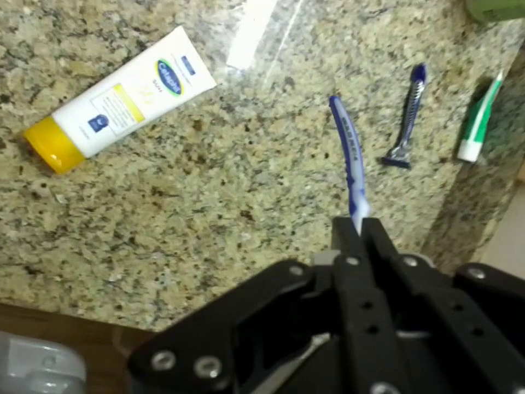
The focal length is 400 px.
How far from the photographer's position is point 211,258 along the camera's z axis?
1.481 feet

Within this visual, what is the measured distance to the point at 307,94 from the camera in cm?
43.6

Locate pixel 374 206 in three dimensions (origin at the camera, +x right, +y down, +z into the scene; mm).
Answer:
(144, 12, 507)

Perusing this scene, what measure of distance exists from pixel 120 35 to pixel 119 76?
0.04 meters

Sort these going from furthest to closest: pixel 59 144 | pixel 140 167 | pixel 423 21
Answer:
pixel 423 21 > pixel 140 167 > pixel 59 144

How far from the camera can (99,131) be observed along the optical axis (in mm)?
353

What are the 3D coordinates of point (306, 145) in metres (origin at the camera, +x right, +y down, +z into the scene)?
(0.050, -0.058, 0.453)

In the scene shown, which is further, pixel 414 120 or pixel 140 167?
pixel 414 120

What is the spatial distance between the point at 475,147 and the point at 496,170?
0.130ft

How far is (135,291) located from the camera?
1.422ft

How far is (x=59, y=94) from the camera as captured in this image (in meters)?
0.36

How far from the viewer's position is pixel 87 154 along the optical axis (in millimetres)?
359

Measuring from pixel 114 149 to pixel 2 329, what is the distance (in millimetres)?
810

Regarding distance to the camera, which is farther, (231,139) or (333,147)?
(333,147)

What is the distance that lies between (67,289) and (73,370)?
738mm

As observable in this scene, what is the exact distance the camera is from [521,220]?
457 mm

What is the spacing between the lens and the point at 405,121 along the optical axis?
479mm
